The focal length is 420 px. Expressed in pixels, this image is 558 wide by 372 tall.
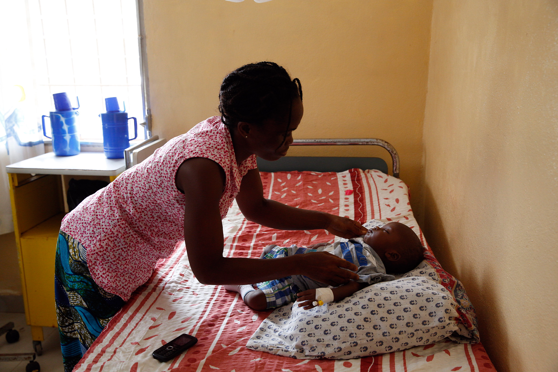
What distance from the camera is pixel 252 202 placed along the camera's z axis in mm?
1565

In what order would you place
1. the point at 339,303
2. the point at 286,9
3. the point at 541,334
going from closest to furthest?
the point at 541,334 < the point at 339,303 < the point at 286,9

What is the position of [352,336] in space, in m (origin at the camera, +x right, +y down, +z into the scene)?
(0.22, 0.45, 1.24)

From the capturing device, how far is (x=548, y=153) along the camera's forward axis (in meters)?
1.02

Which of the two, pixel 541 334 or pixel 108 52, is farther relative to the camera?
pixel 108 52

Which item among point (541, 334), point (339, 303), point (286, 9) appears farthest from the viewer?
point (286, 9)

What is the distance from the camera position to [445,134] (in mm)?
2158

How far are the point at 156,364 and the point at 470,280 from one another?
121 centimetres

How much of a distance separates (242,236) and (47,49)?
6.91 feet

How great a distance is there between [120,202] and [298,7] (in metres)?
1.93

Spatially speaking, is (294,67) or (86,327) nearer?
(86,327)

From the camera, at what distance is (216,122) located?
130cm

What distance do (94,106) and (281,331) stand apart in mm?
2412

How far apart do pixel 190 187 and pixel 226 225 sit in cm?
112

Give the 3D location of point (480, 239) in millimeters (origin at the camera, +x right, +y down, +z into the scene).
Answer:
(739, 196, 1524)

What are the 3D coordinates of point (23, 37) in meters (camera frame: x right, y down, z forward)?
(-1.68, -0.98, 2.73)

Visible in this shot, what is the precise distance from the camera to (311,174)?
2.66 meters

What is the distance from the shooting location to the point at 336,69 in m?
2.77

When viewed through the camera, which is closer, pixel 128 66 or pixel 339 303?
pixel 339 303

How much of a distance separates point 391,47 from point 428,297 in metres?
1.90

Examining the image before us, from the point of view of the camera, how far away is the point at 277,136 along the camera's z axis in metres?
1.18

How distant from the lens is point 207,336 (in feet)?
4.33

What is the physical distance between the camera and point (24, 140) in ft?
9.07
